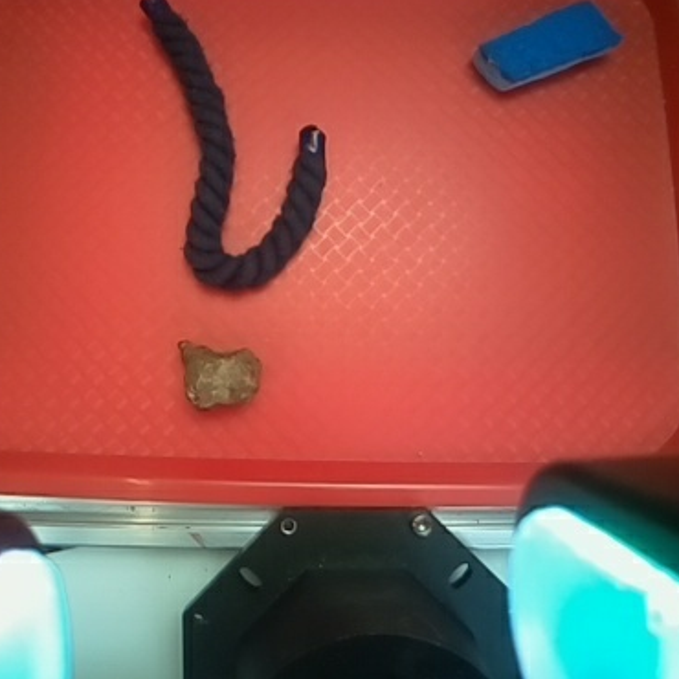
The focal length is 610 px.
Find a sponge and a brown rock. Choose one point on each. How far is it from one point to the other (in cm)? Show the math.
Sponge: at (549, 44), depth ~ 30.0 cm
Brown rock: at (217, 377), depth ~ 27.4 cm
Gap across the image ~ 23.3 cm
Depth gap = 30.0 - 27.4 = 2.6 cm
Total distance = sqrt(gap across the image**2 + depth gap**2) = sqrt(23.3**2 + 2.6**2) = 23.4 cm
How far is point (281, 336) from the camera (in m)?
0.289
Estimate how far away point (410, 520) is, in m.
0.263
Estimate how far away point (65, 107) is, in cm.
30.0
